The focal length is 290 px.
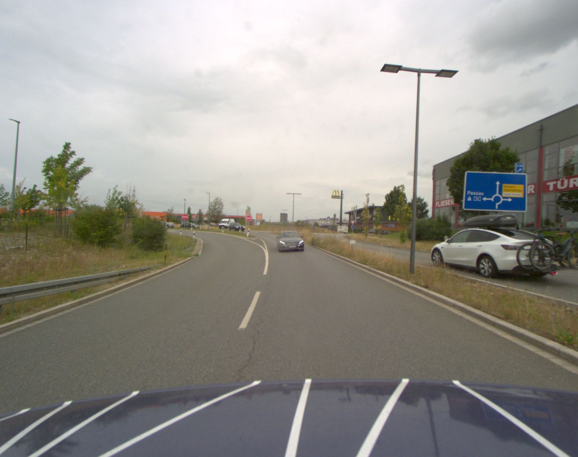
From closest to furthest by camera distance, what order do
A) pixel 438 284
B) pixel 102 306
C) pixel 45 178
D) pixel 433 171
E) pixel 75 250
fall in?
pixel 102 306, pixel 438 284, pixel 75 250, pixel 45 178, pixel 433 171

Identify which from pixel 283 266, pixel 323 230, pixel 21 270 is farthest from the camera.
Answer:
pixel 323 230

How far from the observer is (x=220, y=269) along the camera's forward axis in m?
13.2

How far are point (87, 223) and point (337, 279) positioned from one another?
598 inches

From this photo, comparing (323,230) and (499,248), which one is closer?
(499,248)

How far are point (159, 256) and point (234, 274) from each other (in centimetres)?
948

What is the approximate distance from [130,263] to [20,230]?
36.0 ft

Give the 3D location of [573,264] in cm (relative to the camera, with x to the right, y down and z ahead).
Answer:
(671, 85, 629)

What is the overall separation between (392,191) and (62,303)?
4656cm

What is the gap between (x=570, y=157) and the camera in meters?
23.9

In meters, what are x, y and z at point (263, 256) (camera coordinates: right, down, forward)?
(-1.58, 1.81, 18.91)

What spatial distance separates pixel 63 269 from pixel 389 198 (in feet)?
146

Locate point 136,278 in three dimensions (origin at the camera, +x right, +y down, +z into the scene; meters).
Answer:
(-5.32, 1.76, 10.48)

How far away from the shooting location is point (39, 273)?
33.9 ft

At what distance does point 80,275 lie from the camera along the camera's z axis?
11.0m

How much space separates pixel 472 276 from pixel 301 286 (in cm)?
641

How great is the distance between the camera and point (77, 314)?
21.4 feet

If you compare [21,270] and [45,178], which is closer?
[21,270]

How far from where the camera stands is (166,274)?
1196cm

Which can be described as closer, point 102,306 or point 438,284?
point 102,306

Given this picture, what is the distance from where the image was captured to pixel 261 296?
24.7 feet

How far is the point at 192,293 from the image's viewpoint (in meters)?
8.18

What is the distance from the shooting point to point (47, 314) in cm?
613
